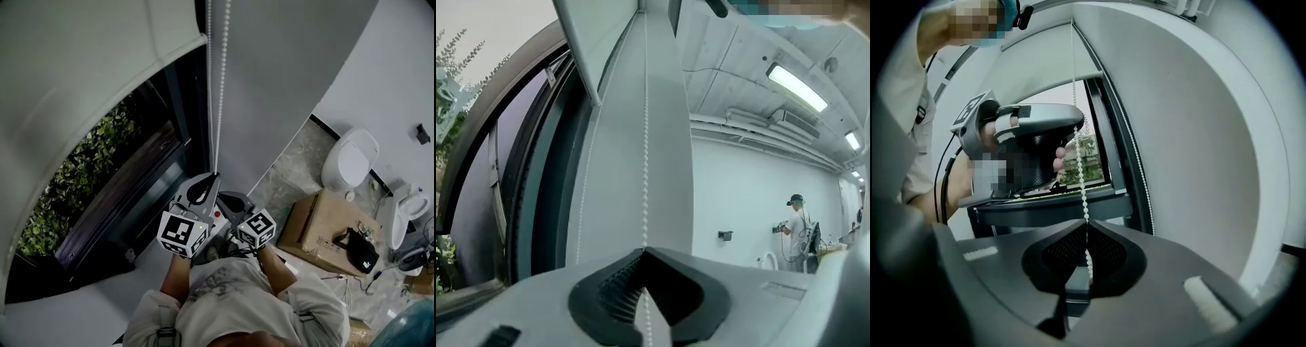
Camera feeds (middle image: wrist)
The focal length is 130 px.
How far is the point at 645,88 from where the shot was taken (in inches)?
12.29

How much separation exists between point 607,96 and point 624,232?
31.3cm

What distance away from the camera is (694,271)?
62 mm

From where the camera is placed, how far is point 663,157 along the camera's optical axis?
256 millimetres

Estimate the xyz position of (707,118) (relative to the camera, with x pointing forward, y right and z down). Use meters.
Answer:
(1.652, 0.710, -0.715)

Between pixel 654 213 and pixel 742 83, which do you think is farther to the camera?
pixel 742 83

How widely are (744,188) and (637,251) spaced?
2.312 metres

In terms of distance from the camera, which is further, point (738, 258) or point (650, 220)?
point (738, 258)

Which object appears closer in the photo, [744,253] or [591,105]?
[591,105]

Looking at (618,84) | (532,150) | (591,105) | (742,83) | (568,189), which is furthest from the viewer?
(742,83)

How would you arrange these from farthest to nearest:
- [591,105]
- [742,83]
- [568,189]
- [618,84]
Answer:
[742,83] > [618,84] > [591,105] > [568,189]

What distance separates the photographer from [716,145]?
204.1 cm

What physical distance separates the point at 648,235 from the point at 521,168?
0.238 m

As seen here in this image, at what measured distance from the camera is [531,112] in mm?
236

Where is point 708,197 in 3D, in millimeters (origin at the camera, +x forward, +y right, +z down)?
(1785, 784, 321)

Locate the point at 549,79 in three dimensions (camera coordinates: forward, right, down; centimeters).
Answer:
(24.0, -24.8, -24.5)

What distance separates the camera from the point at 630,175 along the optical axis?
0.790 feet

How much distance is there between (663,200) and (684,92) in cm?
27.8

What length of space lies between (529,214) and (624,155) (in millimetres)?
193

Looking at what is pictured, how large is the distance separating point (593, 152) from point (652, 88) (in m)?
0.221

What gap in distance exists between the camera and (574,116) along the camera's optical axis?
0.765 ft

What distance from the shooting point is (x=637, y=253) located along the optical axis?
3.60 inches

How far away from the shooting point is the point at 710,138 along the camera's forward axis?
1.961 meters
